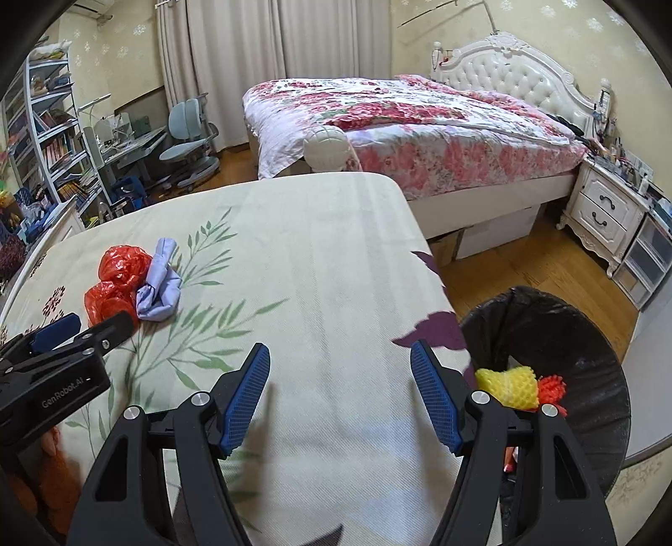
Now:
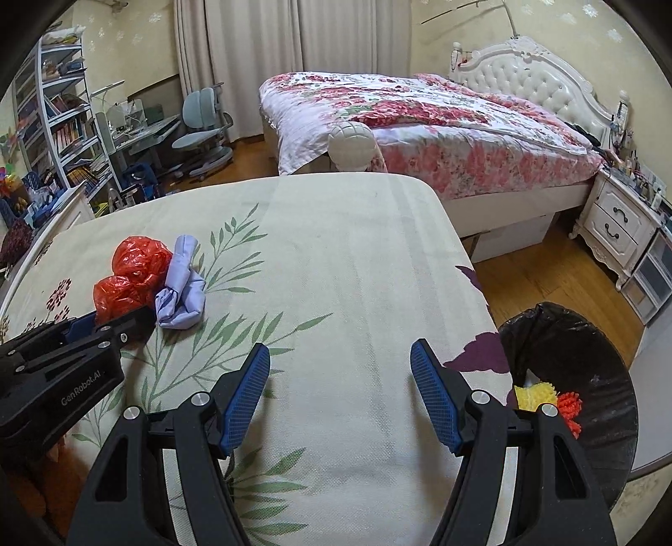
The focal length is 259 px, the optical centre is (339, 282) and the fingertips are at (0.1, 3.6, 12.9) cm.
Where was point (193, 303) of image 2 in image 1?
[168, 297]
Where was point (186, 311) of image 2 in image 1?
[161, 305]
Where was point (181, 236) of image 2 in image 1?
[161, 239]
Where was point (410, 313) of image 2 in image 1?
[362, 295]
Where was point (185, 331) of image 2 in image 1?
[162, 322]
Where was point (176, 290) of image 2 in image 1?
[154, 286]
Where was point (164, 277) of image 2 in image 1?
[144, 276]
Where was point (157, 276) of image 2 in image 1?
[138, 276]
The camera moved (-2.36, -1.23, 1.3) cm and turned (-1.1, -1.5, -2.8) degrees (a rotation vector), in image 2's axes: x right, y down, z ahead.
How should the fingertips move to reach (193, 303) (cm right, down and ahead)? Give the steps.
Match in image 1: (168, 297)
Lens distortion: too large to triangulate
Depth by eye ≈ 14.4 cm
Right of the camera ≈ -9.2 cm
Down from the camera ≈ 1.3 cm
From the fingertips = (right, down, depth) − fingertips = (-9.2, 1.3, 14.4) − (0.1, 3.6, 12.9) = (-9.3, -2.3, 1.5) cm
If I closed now, would that point be between the fingertips? no
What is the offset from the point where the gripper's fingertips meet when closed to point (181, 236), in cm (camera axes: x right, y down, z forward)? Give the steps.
Match in image 1: (161, 239)
Lens distortion: too large to triangulate
Depth by eye ≈ 16.2 cm
Right of the camera ≈ -11.6 cm
Down from the camera ≈ -3.4 cm
From the fingertips = (right, down, depth) − fingertips = (-11.6, -3.4, 16.2) − (0.1, 3.6, 12.9) = (-11.7, -7.0, 3.3) cm
If I closed now, would that point be between the fingertips? no
